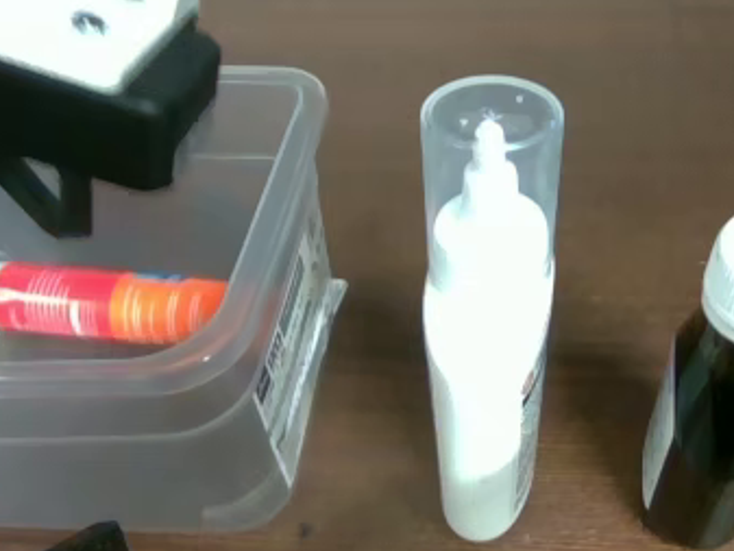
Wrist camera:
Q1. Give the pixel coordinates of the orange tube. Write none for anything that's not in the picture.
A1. column 86, row 305

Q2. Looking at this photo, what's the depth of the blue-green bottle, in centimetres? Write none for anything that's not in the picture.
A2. none

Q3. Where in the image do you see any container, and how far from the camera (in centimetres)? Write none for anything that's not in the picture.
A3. column 40, row 467, 20.0 cm

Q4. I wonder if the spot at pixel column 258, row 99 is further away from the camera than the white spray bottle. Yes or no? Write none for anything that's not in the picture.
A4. Yes

